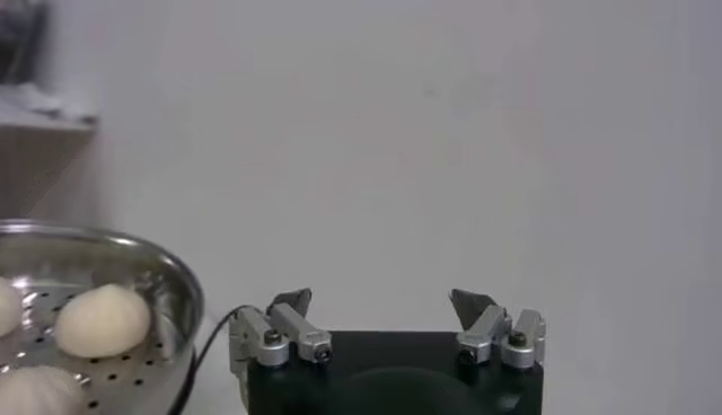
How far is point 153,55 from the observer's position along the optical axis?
0.69 meters

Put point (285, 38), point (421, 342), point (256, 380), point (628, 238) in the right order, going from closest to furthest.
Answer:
point (256, 380), point (421, 342), point (628, 238), point (285, 38)

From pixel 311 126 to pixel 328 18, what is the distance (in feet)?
0.43

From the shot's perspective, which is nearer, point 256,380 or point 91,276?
point 256,380

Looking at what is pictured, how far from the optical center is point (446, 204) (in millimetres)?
397

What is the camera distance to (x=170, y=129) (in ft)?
2.23

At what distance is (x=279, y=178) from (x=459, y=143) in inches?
10.50

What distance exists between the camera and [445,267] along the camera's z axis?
1.328ft

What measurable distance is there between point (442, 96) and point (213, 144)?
0.40 metres

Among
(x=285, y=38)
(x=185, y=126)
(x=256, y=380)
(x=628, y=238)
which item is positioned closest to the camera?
(x=256, y=380)

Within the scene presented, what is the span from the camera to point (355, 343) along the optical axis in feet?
0.52

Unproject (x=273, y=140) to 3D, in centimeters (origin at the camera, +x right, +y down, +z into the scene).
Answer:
(-13.1, -9.8, 52.8)

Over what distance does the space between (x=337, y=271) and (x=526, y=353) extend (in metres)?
0.36

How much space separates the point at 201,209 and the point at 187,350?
0.40 meters

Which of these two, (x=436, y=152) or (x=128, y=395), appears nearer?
(x=128, y=395)

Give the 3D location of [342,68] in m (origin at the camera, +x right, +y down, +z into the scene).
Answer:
(-0.028, -0.171, 0.448)

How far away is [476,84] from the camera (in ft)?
1.23

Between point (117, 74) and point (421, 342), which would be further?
point (117, 74)

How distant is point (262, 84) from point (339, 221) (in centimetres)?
23.3

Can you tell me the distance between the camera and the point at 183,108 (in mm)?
650

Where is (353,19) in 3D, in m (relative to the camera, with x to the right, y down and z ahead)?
(-0.014, -0.222, 0.431)

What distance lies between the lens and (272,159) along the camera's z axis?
21.02 inches

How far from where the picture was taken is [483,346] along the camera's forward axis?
0.474 ft
